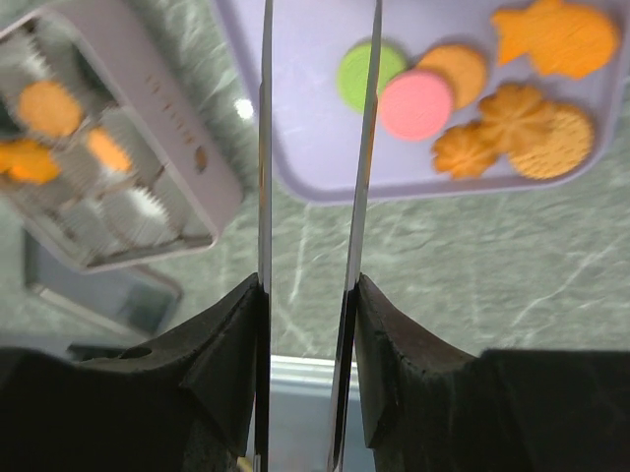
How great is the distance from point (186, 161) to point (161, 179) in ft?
0.151

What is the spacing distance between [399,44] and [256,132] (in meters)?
0.121

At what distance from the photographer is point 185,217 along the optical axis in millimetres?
342

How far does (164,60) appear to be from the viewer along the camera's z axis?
27.0 cm

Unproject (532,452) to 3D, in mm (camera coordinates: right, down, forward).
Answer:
(16, 16, 28)

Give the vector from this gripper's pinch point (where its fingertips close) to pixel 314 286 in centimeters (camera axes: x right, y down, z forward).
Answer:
(-0.3, 3.6, 25.1)

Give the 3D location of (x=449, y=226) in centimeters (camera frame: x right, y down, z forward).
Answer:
(10.3, -0.6, 31.3)

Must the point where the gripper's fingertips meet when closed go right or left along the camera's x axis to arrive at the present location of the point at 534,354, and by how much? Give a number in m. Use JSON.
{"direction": "right", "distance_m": 0.024}

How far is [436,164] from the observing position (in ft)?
0.879

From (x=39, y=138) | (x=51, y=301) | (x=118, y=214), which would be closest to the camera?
(x=39, y=138)

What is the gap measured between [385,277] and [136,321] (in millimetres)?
366

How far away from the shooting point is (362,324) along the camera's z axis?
10.7 cm

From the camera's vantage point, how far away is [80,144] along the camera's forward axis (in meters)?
0.311

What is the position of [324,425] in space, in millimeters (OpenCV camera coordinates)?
(3, 310, 623)

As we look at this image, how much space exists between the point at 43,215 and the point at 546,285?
455 millimetres

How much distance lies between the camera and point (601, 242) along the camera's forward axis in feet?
0.961

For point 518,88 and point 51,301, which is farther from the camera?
point 51,301

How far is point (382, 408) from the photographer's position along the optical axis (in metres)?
0.067

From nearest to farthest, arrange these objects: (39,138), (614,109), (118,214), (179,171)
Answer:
(614,109) < (179,171) < (39,138) < (118,214)

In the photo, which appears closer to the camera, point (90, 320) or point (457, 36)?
point (457, 36)

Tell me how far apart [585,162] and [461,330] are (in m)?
0.214

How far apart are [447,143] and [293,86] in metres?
0.110

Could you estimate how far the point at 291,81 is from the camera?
0.847 feet

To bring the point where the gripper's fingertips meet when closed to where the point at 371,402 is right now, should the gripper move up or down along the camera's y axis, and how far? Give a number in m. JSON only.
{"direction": "down", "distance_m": 0.018}

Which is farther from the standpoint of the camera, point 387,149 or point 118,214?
point 118,214

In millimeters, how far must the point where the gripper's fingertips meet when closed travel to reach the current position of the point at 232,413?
64

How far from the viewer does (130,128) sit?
0.284m
